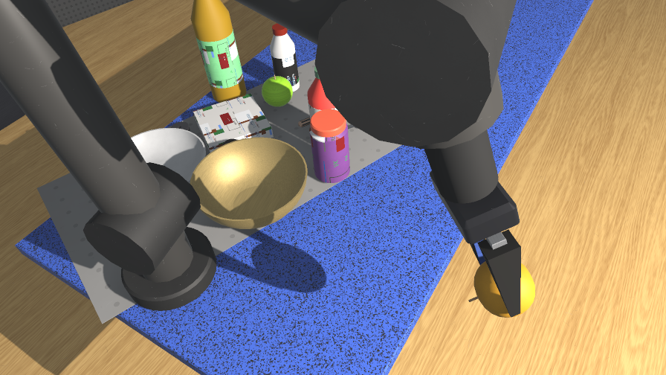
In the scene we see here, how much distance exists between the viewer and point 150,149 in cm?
97.7

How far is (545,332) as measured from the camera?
4.758 feet

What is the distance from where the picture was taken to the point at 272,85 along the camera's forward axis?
102.8 cm

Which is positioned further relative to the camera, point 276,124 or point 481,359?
point 481,359

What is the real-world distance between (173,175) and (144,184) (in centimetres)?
5.8

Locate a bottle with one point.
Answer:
(284, 56)

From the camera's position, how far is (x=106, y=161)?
0.58 meters

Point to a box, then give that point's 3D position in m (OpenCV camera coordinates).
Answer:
[232,121], at (-0.203, -0.133, 0.999)

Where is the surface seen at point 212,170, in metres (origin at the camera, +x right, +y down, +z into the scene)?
(-0.215, -0.031, 0.880)

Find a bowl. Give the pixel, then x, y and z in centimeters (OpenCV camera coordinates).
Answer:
(250, 182), at (-15.2, -0.9, 90.7)

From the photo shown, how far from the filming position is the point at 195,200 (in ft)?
2.31

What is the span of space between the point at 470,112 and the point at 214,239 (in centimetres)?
61.8

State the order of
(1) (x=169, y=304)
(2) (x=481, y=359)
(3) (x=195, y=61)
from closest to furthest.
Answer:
(1) (x=169, y=304) < (2) (x=481, y=359) < (3) (x=195, y=61)

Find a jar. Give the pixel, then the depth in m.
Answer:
(329, 146), 0.830 m

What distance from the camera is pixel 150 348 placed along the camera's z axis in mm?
1491

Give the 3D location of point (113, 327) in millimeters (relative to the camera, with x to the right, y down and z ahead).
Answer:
(-687, 436, 1549)

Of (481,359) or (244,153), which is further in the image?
(481,359)

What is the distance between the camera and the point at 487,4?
27.9 cm

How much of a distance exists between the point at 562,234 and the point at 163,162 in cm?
134.2

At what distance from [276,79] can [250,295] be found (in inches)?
19.07

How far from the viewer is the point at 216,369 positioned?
0.67 meters
